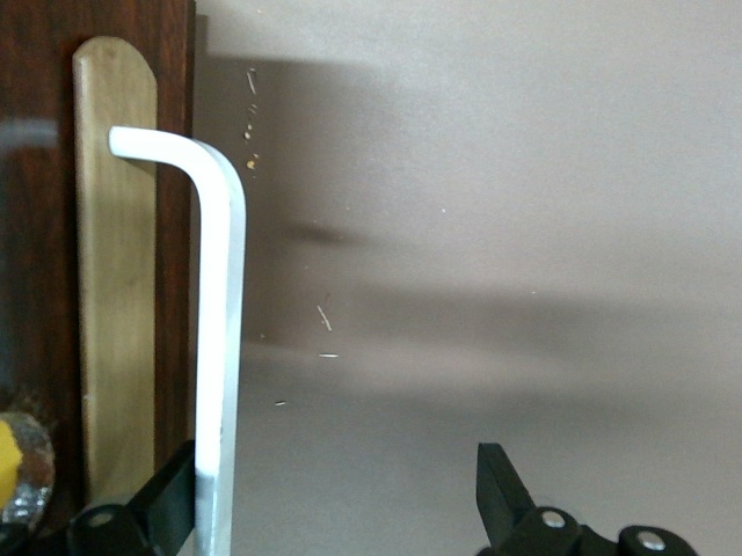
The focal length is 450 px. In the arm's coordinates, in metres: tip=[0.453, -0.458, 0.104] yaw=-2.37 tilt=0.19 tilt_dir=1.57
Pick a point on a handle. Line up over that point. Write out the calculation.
Handle: at (215, 176)
Going straight down, the gripper lands at: (383, 342)
Offset right in the picture ≈ -0.026 m
Offset up in the picture ≈ 0.099 m
Picture right, in the arm's axes = (cos(yaw), sin(yaw)) = (cos(-2.37), sin(-2.37)) = (-0.717, -0.697)
Picture up, in the arm's axes = (-sin(yaw), cos(yaw)) = (0.697, -0.717)
Move = offset right * picture right + offset up * picture up = -0.026 * (-0.717, -0.697) + 0.099 * (0.697, -0.717) = (0.088, -0.053) m
Goal = tip + move = (0.453, -0.458) + (0.088, -0.053) = (0.541, -0.511) m
Distance to move = sqrt(0.088^2 + (-0.053)^2) = 0.103 m
Lined up before moving (within 0.02 m)? 0.103 >= 0.02, so no
